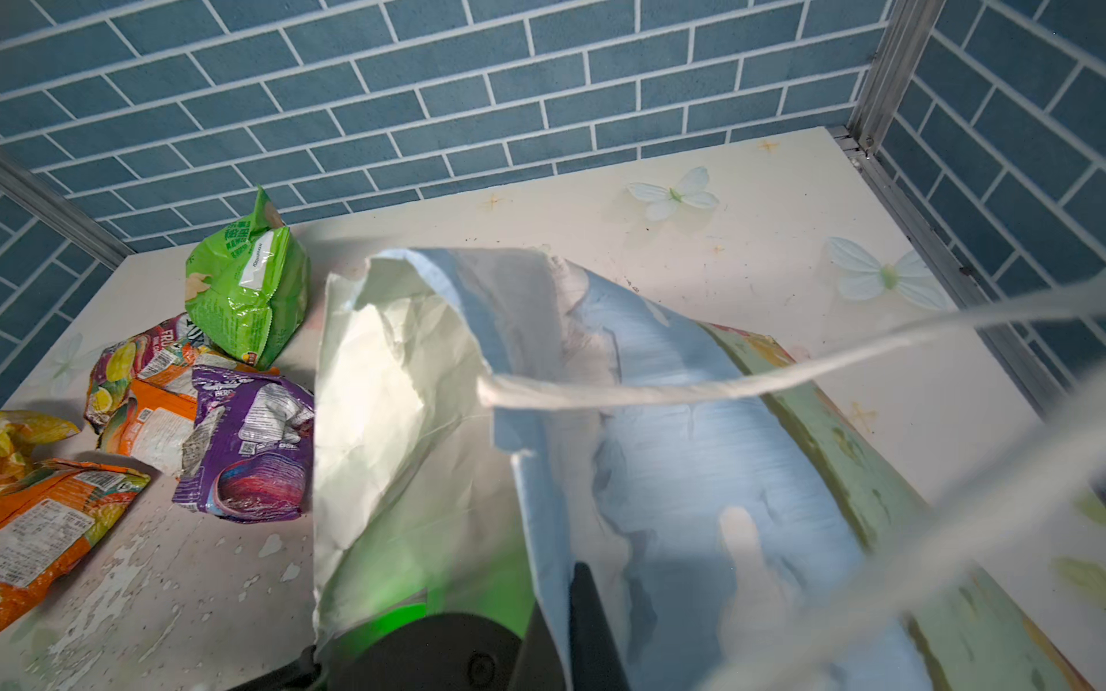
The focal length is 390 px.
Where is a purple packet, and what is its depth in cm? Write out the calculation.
Position in the image: (247, 447)
Edge pixels: (236, 521), (259, 373)
Size in pixels = sqrt((259 - 236)^2 + (521 - 373)^2) = 150 px
True size ≈ 13.2 cm
Distance from the camera = focal length * true size / size in pixels = 390 * 13.2 / 150 = 34.3 cm
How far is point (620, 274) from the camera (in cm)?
44.4
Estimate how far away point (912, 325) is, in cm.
34.8
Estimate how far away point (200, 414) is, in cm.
37.7
